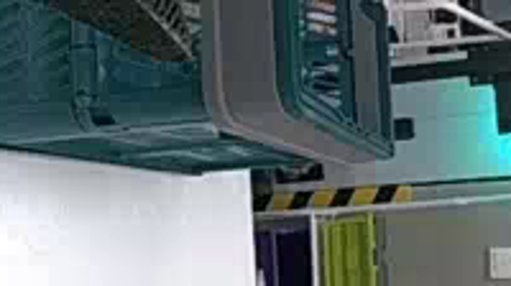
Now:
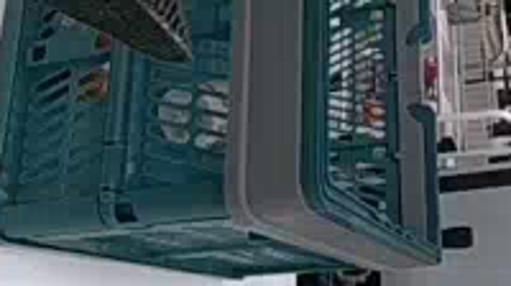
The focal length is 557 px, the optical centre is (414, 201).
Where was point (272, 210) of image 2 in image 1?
[250, 113]
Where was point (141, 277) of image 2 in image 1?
[106, 175]
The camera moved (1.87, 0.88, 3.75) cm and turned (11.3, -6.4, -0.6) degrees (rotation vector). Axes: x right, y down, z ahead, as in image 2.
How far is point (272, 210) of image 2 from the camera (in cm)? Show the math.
Same point in image 1: (250, 113)
Lens distortion: small
Corrected for the turn = (250, 113) rotated by (-11.3, 6.4, 0.6) degrees = (318, 223)
Shift in x = 318 - 272 = 46 px
Pixels from centre = 318 - 414 = -96 px
Depth = (focal length * move right - pixels from centre * move ahead) / shift = (557 * 1.87 - (-96) * 3.75) / 46 = (1041.59 - (-360)) / 46 = 1401.59 / 46 = 30.5 cm
